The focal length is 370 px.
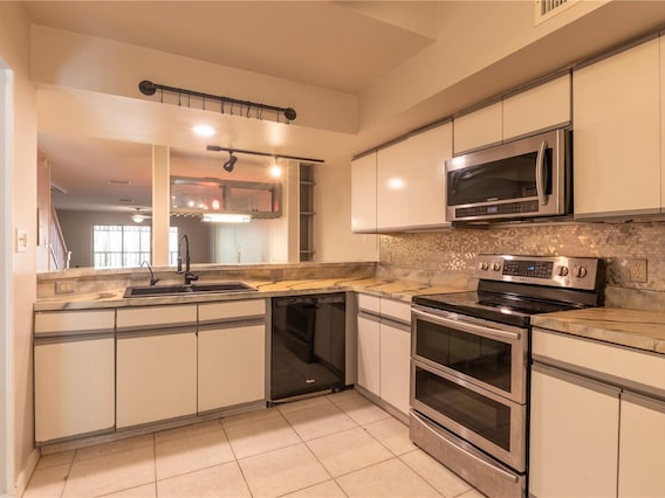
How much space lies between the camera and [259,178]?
5.44m

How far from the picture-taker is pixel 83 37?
211cm

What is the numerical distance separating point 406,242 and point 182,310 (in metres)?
1.96

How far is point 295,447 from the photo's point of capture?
2.27 metres

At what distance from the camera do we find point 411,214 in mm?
2804

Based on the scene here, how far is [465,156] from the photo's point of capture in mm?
2265

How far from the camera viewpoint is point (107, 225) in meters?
11.6

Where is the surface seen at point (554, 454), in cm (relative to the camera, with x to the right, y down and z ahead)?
(94, 87, 154)

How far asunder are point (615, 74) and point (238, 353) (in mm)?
2649

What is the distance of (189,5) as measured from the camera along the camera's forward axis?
187 cm

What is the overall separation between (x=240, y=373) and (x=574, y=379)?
205cm

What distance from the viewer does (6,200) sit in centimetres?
180

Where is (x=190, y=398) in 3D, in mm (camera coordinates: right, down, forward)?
(-950, 1000, 2500)

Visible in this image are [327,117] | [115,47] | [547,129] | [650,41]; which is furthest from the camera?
[327,117]

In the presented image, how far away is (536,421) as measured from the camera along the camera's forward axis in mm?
1601

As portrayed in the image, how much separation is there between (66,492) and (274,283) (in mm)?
1826

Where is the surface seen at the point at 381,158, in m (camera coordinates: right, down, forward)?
(0.42, -0.79, 3.19)

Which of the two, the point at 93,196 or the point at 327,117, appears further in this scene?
the point at 93,196

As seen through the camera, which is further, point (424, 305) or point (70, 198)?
point (70, 198)

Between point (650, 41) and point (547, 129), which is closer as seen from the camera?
point (650, 41)

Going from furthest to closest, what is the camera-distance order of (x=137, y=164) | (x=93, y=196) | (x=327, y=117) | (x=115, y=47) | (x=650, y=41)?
(x=93, y=196) > (x=137, y=164) > (x=327, y=117) > (x=115, y=47) > (x=650, y=41)

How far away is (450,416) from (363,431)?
2.20 ft

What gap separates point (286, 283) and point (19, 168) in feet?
6.19
